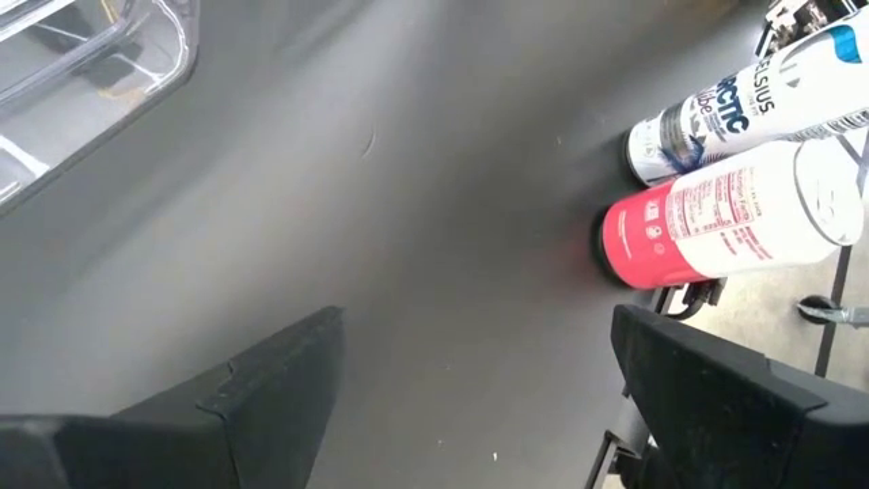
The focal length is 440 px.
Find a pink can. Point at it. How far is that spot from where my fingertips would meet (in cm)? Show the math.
Where the fingertips would meet: at (478, 326), depth: about 11.0 cm
Pink can: at (727, 219), depth: about 22.4 cm
Ahead = object depth - fingertip depth = 22.4 - 11.0 = 11.4 cm
Right of the fingertips: about 13.8 cm
Down from the fingertips: about -3.5 cm
Straight-line distance = sqrt(ahead^2 + right^2 + down^2) = sqrt(11.4^2 + 13.8^2 + (-3.5)^2) = 18.2 cm
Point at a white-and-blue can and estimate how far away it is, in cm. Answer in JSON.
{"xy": [747, 101], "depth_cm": 25.3}
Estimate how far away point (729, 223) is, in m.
0.223
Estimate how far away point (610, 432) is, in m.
0.289
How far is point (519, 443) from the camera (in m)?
0.263
